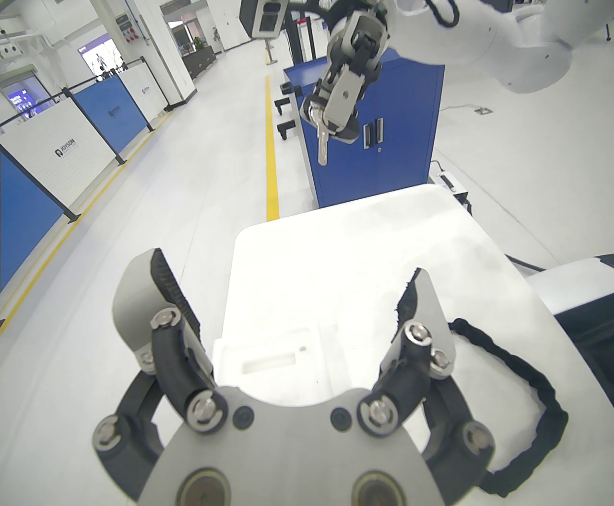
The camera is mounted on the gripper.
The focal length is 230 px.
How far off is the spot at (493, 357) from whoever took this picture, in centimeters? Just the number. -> 33.8
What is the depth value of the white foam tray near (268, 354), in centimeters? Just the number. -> 40.4
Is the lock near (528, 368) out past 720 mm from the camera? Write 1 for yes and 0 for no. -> 0
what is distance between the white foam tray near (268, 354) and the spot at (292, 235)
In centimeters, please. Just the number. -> 33.0
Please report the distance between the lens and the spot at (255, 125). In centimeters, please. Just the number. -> 305.2
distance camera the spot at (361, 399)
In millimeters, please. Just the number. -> 60
